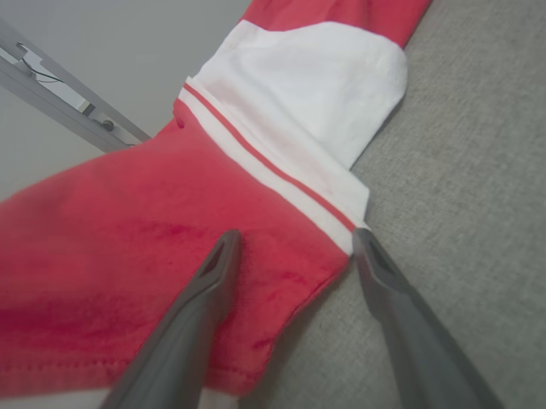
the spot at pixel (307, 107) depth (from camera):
129mm
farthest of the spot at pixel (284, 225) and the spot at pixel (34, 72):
the spot at pixel (34, 72)
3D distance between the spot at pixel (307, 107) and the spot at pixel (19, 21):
493mm
